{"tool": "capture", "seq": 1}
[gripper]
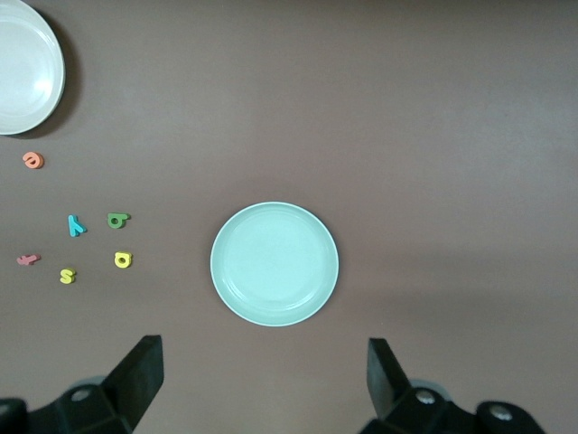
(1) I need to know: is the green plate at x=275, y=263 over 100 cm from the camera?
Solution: No
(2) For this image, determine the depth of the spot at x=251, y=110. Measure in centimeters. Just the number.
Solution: 53.3
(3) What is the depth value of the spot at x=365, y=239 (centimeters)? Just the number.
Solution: 55.4
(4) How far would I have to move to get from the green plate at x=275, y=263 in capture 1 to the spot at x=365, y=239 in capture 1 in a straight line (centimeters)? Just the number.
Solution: 14.7
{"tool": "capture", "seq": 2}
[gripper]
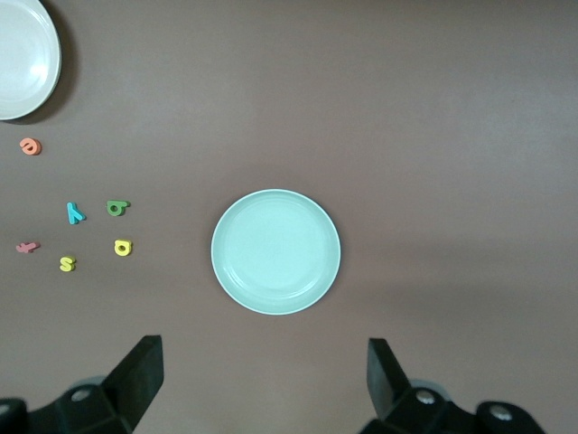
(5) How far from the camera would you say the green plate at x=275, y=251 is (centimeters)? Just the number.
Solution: 55.5
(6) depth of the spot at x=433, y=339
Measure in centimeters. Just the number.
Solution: 57.4
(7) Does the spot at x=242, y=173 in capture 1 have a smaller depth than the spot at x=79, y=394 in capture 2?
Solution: No
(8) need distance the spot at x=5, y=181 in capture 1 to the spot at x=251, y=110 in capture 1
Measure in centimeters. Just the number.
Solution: 42.0
